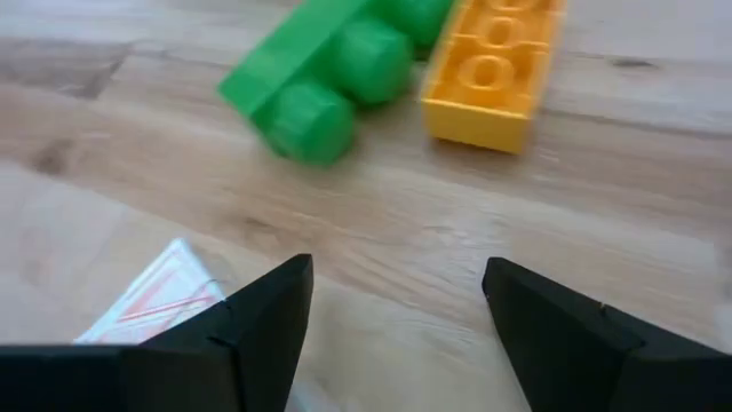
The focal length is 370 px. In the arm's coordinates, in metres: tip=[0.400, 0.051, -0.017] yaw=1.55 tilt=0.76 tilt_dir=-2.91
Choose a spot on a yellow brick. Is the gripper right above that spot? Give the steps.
Yellow brick: at (498, 63)
Spot straight below the gripper: (402, 270)
Error right in the picture ~ 0.033 m
Error up in the picture ~ 0.059 m
Picture right, in the arm's axes = (cos(yaw), sin(yaw)) = (cos(1.55), sin(1.55)) = (0.021, 1.000)
Picture up, in the arm's axes = (-sin(yaw), cos(yaw)) = (-1.000, 0.021)
Move = error right * picture right + error up * picture up = 0.033 * (0.021, 1.000) + 0.059 * (-1.000, 0.021) = (-0.058, 0.034) m
Goal = tip + move = (0.400, 0.051) + (-0.058, 0.034) = (0.342, 0.085) m
Length of the move = sqrt((-0.058)**2 + 0.034**2) = 0.067 m
Lined up (within 0.02 m)? 0.067 >= 0.02, so no
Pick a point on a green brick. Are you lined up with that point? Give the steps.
Green brick: at (332, 81)
Spot straight below the gripper: (402, 270)
Error right in the picture ~ -0.021 m
Error up in the picture ~ 0.065 m
Picture right, in the arm's axes = (cos(yaw), sin(yaw)) = (cos(1.55), sin(1.55)) = (0.021, 1.000)
Picture up, in the arm's axes = (-sin(yaw), cos(yaw)) = (-1.000, 0.021)
Move = error right * picture right + error up * picture up = -0.021 * (0.021, 1.000) + 0.065 * (-1.000, 0.021) = (-0.065, -0.020) m
Goal = tip + move = (0.400, 0.051) + (-0.065, -0.020) = (0.335, 0.031) m
Length of the move = sqrt((-0.065)**2 + (-0.020)**2) = 0.068 m
Lined up (within 0.02 m)? 0.068 >= 0.02, so no
